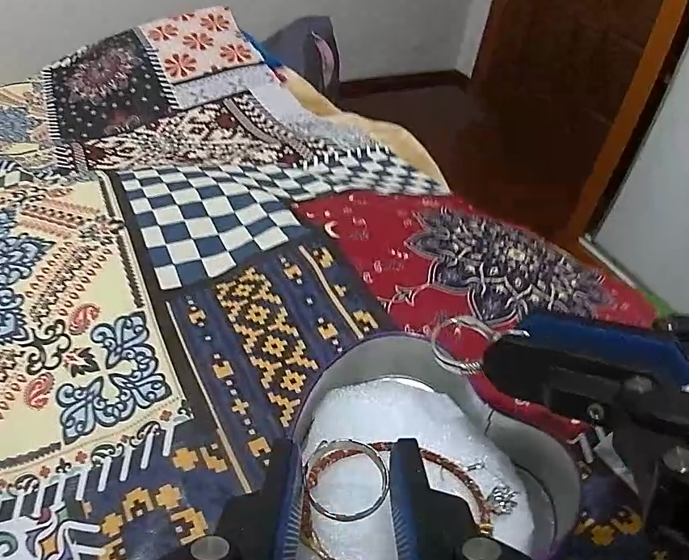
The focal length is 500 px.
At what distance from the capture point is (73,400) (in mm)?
179

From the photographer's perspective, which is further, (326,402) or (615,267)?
(615,267)

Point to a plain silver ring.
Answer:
(348, 482)

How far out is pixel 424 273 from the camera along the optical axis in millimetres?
244

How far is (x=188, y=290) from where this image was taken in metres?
0.23

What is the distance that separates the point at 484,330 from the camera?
0.728ft

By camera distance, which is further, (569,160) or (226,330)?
(569,160)

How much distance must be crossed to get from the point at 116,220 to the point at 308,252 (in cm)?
10.9

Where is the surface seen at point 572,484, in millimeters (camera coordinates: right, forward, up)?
(73, 136, -63)

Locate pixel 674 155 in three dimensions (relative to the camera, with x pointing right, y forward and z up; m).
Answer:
(0.727, 0.904, 0.296)

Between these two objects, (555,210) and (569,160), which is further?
(569,160)

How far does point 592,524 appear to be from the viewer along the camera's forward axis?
0.15 metres

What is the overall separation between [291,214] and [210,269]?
57mm

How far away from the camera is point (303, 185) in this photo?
327mm

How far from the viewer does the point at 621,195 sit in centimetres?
106.3

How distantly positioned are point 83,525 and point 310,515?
0.285ft

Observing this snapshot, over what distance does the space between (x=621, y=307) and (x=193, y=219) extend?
0.797 ft

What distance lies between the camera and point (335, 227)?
0.27 metres
